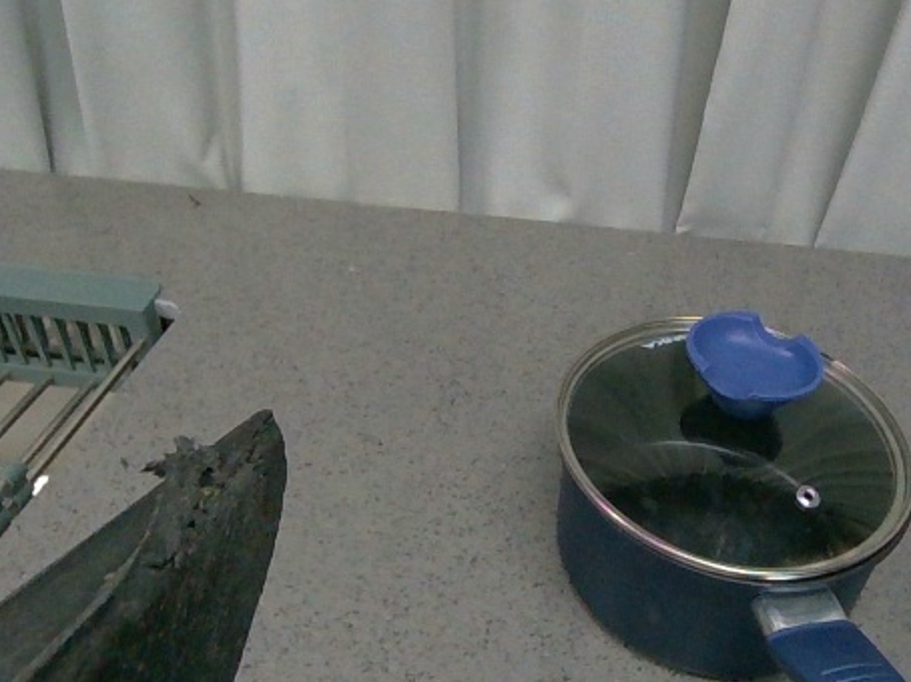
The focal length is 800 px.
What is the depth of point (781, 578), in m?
0.32
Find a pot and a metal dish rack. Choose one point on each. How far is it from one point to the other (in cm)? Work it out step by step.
Pot: pixel (697, 562), depth ≈ 32.2 cm
Metal dish rack: pixel (11, 352), depth ≈ 63.0 cm
Gap across the image ≈ 48.6 cm
Depth gap = 63.0 - 32.2 = 30.8 cm
Total distance = √(gap across the image² + depth gap²) = √(48.6² + 30.8²) = 57.5 cm
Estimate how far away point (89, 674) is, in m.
0.06
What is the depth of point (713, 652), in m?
0.35
